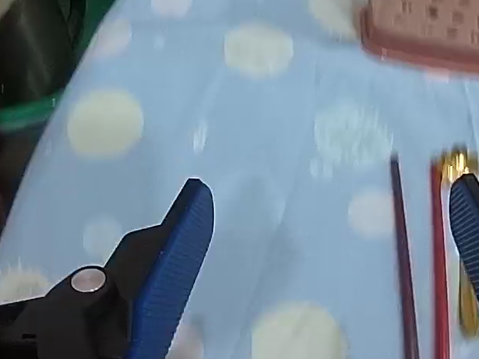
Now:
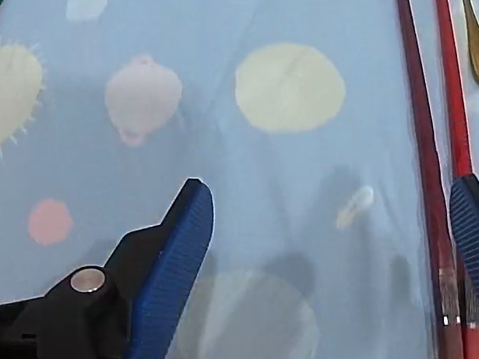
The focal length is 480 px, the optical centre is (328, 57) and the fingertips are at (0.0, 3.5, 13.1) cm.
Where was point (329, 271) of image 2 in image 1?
out of view
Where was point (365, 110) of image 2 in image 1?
out of view
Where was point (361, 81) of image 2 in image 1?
[361, 334]
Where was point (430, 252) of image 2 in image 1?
out of view
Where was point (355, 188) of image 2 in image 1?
out of view
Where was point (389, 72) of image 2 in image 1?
[386, 324]
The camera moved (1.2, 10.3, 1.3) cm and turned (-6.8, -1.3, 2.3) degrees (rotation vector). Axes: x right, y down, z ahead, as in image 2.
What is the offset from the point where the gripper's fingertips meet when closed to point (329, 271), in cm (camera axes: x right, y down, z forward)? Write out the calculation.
In image 1: out of view, so can't triangulate
Depth ≈ 15.7 cm
Right of the camera ≈ 0.1 cm
Down from the camera ≈ 7.5 cm
Offset = (right, down, depth) - fingertips = (0.1, 7.5, 15.7) - (0.0, 3.5, 13.1) = (0.1, 4.0, 2.6) cm
Would the fingertips close on that exact spot? no
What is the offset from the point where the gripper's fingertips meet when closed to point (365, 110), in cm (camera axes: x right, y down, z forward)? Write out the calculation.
In image 1: out of view, so can't triangulate
Depth ≈ 20.0 cm
Right of the camera = (x - centre x) · depth / focal length = (365 - 328) · 20.0 / 480 = 1.5 cm
Down from the camera = (y - centre y) · depth / focal length = (110 - 57) · 20.0 / 480 = 2.2 cm
Offset = (right, down, depth) - fingertips = (1.5, 2.2, 20.0) - (0.0, 3.5, 13.1) = (1.5, -1.3, 6.9) cm
Would the fingertips close on that exact spot? no
